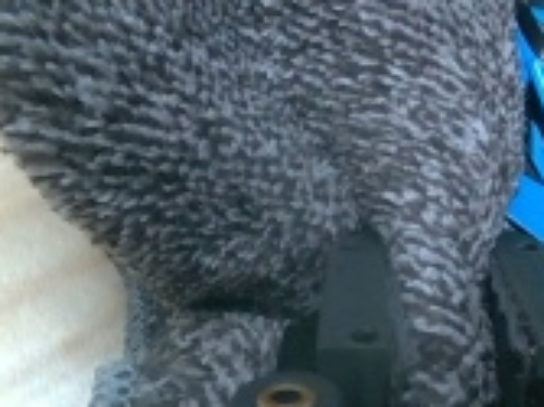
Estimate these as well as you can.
Q1. Give the depth of the spot at [151, 271] relative to the camera.
a. 0.093 metres
b. 0.050 metres
A1. a

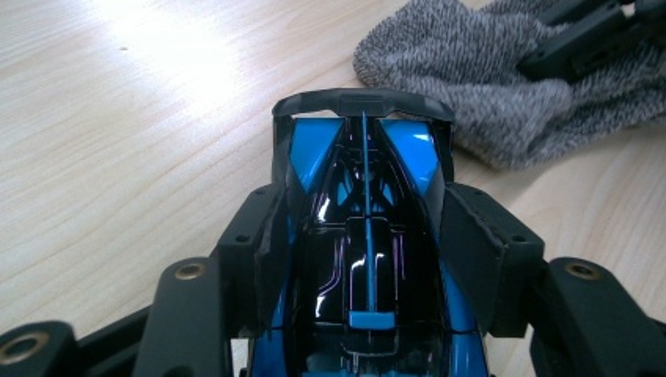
Q2. Give the depth of the spot at [478, 164] relative to the camera.
a. 0.159 metres
b. 0.225 metres
A2. a

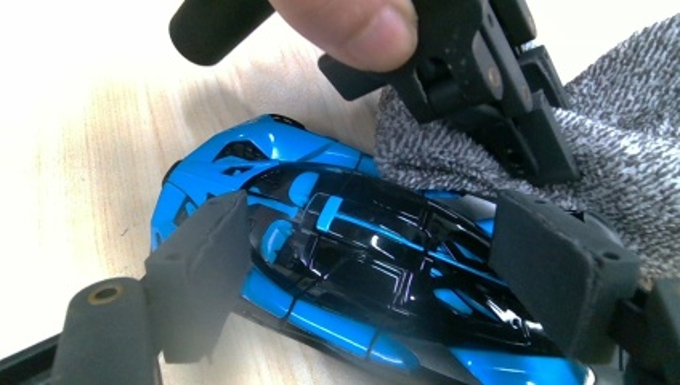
Q3. Give the depth of the spot at [640, 183] relative to the camera.
a. 0.109 metres
b. 0.022 metres
c. 0.064 metres
d. 0.038 metres
A3. a

